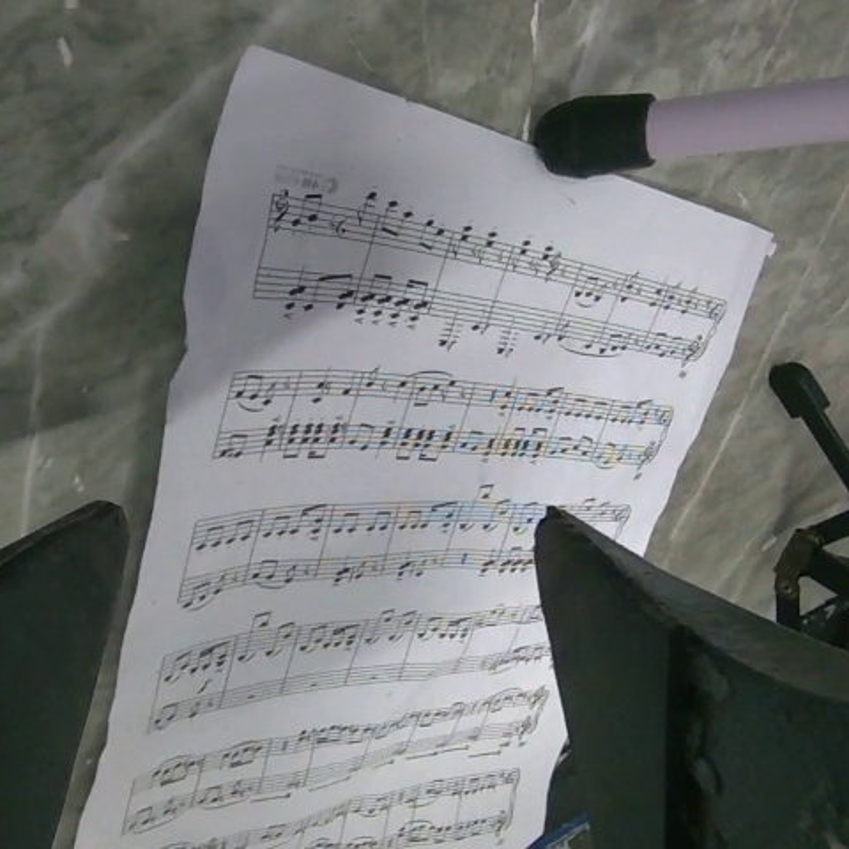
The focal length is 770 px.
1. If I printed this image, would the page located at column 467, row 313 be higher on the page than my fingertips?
yes
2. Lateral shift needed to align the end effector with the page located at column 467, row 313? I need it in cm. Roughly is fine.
4 cm right
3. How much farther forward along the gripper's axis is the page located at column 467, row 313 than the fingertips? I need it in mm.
approximately 79 mm
